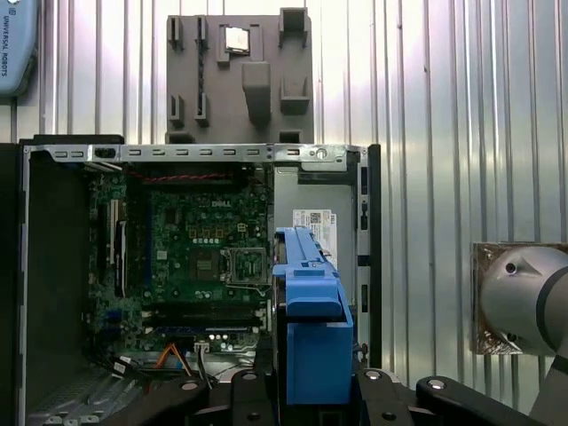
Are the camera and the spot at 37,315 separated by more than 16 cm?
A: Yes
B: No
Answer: A
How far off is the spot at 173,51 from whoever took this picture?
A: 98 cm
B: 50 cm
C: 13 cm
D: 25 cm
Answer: B
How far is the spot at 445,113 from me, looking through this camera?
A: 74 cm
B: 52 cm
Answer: B
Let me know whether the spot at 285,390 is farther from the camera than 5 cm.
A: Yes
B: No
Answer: A
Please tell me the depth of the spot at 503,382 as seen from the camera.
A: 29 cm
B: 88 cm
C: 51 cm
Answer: C
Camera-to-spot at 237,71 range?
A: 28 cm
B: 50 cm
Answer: B
